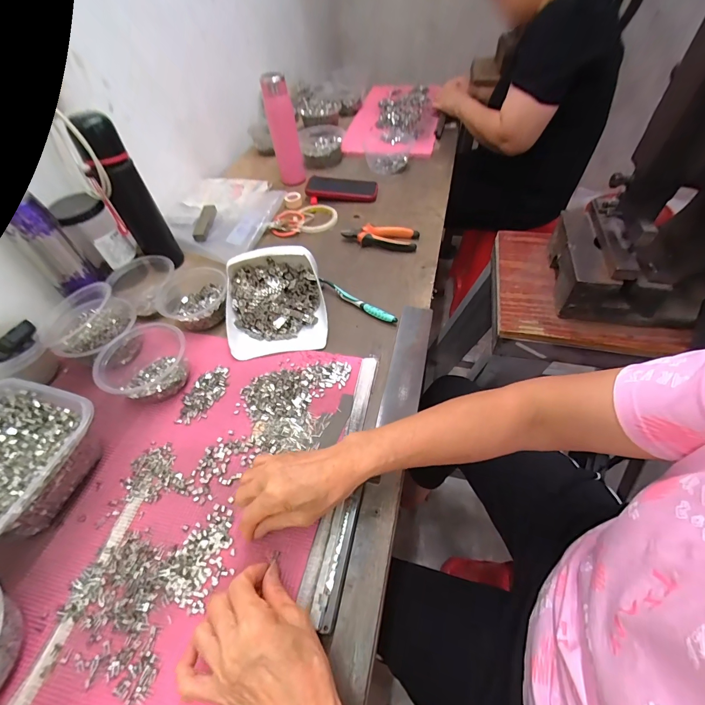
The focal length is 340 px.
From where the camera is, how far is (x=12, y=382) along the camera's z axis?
423 mm

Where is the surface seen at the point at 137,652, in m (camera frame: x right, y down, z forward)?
(-0.195, 0.272, 0.313)

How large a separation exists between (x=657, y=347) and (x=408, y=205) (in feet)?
1.79

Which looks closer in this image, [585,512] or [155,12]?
[585,512]

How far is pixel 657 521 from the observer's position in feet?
0.86

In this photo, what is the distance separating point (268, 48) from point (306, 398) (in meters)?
1.16

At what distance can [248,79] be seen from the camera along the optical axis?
1.00m

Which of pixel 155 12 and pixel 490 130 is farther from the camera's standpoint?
pixel 490 130

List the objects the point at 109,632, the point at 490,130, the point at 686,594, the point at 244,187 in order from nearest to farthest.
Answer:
1. the point at 686,594
2. the point at 109,632
3. the point at 244,187
4. the point at 490,130

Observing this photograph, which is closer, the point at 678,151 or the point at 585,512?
the point at 678,151

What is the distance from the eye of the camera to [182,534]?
14.70 inches

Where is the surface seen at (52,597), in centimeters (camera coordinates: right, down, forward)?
(-30.2, 24.6, 34.7)

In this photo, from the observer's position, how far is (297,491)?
0.32 meters

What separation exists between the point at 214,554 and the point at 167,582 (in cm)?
4.8

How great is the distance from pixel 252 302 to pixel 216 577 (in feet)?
1.20

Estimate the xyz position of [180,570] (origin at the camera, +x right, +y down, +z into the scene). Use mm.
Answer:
(-175, 222, 350)

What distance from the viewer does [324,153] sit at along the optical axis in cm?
91.9

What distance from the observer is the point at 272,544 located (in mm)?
363

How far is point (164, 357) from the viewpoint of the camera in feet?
1.69

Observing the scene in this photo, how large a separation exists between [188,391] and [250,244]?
1.163ft

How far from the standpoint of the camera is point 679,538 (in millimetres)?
240

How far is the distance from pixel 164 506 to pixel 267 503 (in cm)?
16.1

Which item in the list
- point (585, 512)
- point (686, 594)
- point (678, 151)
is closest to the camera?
point (686, 594)
